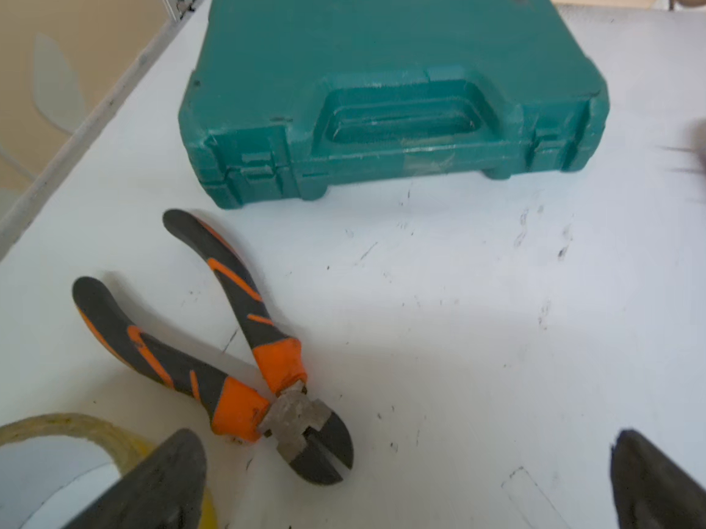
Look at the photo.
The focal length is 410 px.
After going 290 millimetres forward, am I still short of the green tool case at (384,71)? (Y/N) N
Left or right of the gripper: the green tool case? left
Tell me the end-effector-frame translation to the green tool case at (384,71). left by 15 millimetres, up by 53 millimetres, forward by 189 millimetres
